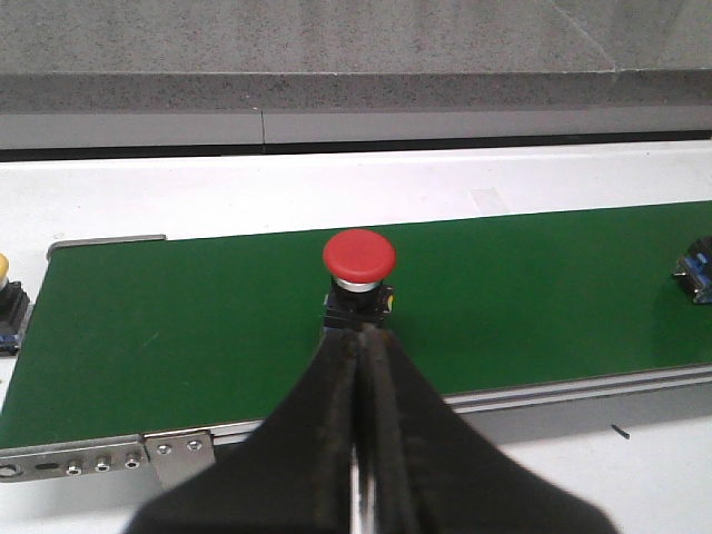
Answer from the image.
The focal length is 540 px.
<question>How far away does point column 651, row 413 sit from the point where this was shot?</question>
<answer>Estimated at 39.4 cm.</answer>
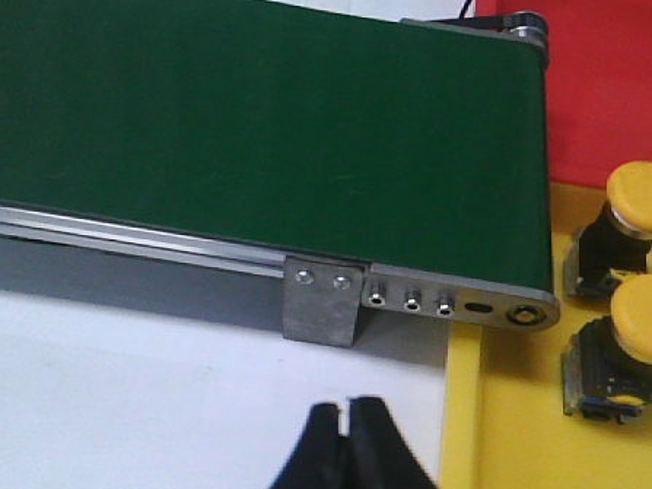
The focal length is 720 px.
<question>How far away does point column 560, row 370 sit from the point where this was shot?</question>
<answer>Estimated at 34.2 cm.</answer>
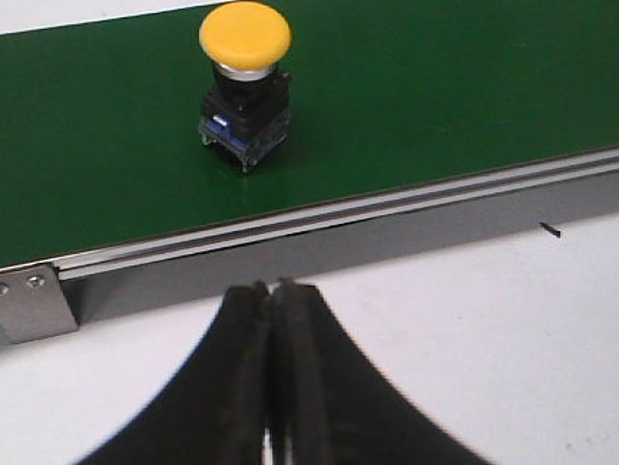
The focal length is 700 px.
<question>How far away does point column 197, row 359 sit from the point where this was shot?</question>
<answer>Estimated at 9.2 cm.</answer>
